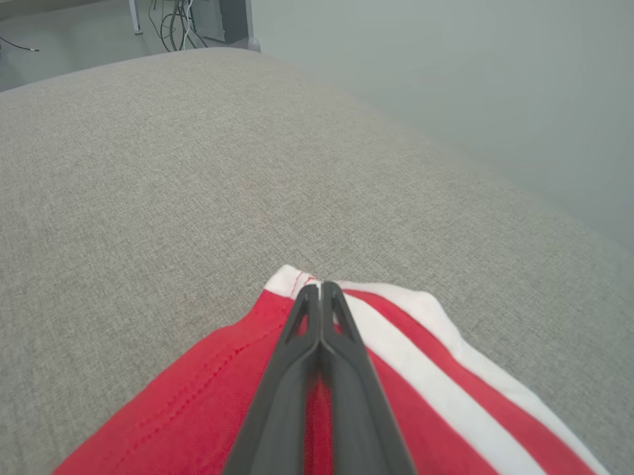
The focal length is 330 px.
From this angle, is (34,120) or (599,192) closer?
(34,120)

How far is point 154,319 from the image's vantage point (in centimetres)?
14.7

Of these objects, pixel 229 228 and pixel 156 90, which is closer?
pixel 229 228

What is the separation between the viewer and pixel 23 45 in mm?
1251

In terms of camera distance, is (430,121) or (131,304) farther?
(430,121)

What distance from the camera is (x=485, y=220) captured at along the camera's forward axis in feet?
0.70

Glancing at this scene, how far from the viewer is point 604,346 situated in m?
0.15

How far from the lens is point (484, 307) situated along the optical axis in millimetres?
161

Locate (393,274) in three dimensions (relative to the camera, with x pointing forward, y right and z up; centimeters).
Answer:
(17.2, 4.1, -2.0)

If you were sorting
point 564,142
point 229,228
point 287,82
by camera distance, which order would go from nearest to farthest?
point 229,228 < point 287,82 < point 564,142

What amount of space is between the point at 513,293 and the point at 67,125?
35.0cm

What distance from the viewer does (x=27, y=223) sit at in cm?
18.9

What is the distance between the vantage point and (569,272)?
7.31 inches

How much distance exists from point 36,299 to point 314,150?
19.5 cm

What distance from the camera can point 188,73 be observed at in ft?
1.18

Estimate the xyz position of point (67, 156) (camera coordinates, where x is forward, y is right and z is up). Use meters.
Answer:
(0.237, -0.182, 0.059)

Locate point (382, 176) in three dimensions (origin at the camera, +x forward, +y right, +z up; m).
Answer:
(0.238, 0.047, 0.044)

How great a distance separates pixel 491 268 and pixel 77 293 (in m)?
0.22

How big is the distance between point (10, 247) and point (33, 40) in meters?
1.65

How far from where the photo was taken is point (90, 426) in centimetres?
11.5

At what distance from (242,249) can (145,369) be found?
0.07 meters

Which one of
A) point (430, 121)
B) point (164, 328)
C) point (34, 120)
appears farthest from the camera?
point (430, 121)

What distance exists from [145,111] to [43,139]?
81mm
